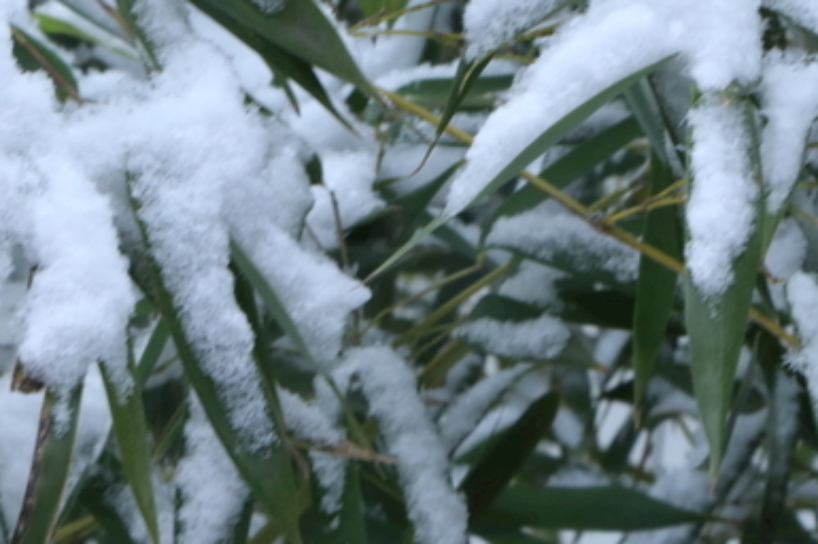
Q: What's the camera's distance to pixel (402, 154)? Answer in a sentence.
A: The estimated depth of pixel (402, 154) from the camera is 96.7 centimeters.
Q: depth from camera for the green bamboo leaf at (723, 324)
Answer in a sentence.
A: Relative to the camera, the green bamboo leaf at (723, 324) sits at a depth of 67.5 centimeters.
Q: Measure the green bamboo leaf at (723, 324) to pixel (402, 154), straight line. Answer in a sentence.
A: From the green bamboo leaf at (723, 324) to pixel (402, 154) it is 30.2 centimeters.
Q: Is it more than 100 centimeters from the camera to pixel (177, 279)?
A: No.
